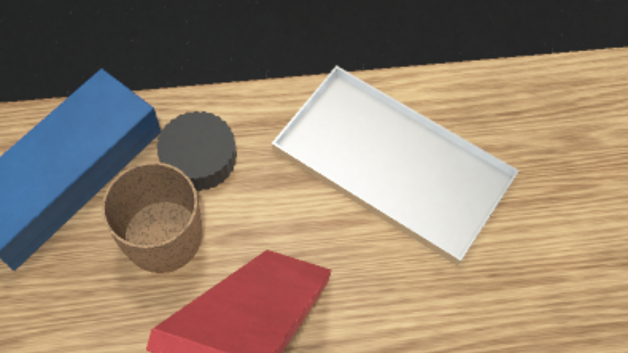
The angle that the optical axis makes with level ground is 62 deg.
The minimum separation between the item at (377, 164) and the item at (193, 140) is 2.5 cm.
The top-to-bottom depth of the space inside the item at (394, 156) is 0.8 cm.
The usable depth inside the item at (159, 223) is 5.0 cm.
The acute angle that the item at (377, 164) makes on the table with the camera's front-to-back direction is 58 deg.
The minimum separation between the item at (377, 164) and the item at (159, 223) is 7.2 cm.
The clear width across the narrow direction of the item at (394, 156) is 7.9 cm.
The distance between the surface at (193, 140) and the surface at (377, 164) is 13.1 cm.
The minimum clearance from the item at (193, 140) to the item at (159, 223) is 1.0 cm.
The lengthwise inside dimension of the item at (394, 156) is 15.0 cm.
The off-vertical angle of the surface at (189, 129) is 90 deg.
